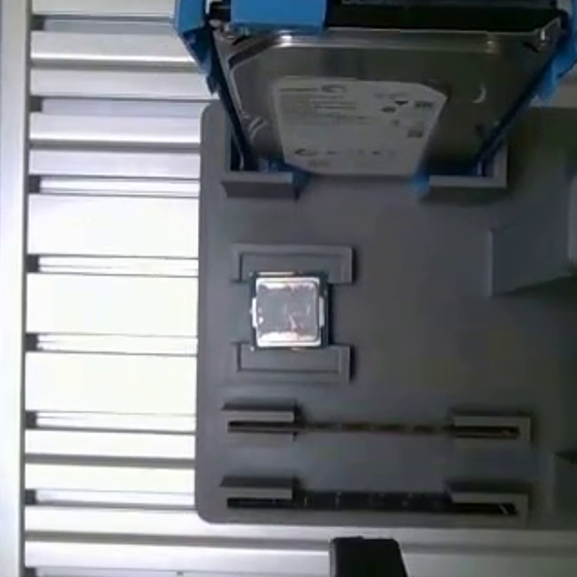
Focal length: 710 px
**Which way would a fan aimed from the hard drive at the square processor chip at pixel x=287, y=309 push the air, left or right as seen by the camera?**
Left

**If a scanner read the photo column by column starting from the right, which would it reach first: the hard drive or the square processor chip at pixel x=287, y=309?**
The hard drive

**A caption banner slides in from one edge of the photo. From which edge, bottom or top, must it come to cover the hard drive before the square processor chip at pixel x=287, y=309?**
Top

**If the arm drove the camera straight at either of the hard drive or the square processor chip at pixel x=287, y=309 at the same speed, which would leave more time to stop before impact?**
The square processor chip

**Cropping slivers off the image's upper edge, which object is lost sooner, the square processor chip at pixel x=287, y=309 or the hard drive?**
The hard drive

